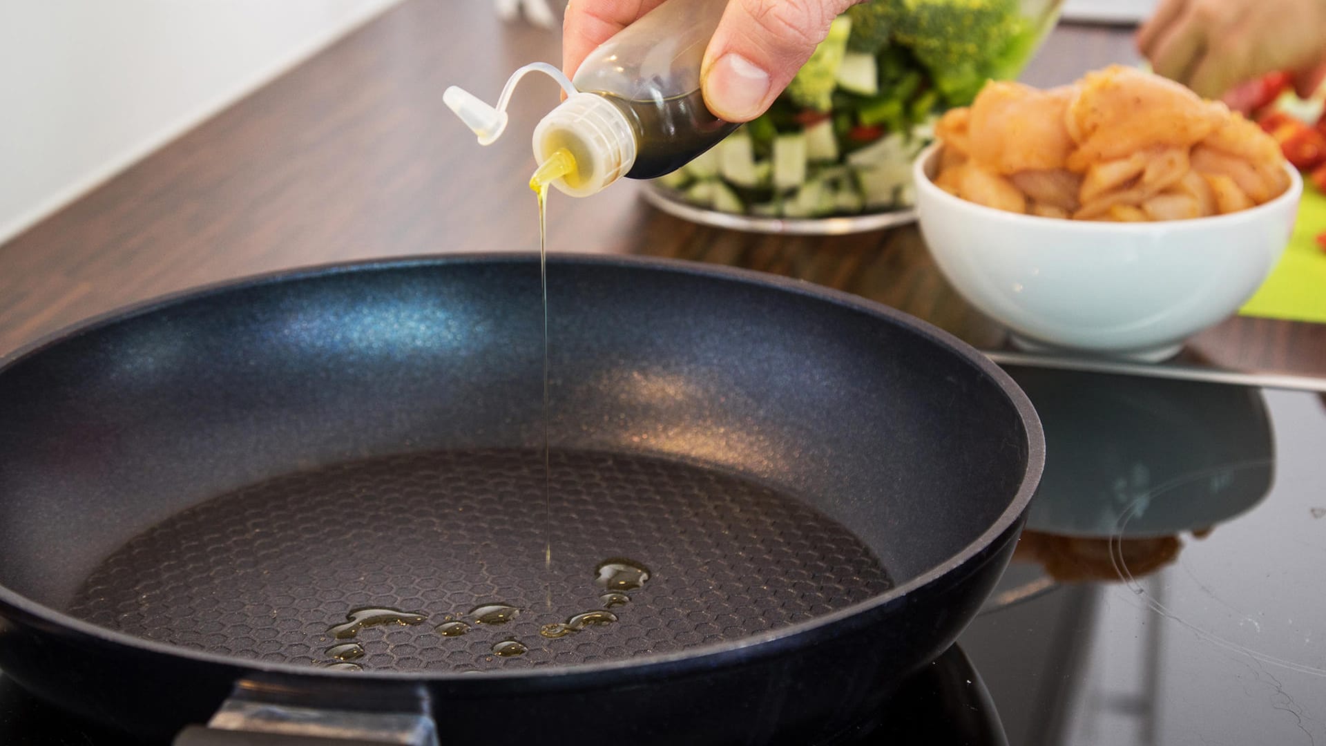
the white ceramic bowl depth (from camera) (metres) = 0.768
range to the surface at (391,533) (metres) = 0.667
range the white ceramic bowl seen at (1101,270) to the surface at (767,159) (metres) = 0.218
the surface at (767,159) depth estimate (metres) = 0.940
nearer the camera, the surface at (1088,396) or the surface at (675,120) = surface at (675,120)
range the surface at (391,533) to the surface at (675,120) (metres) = 0.167
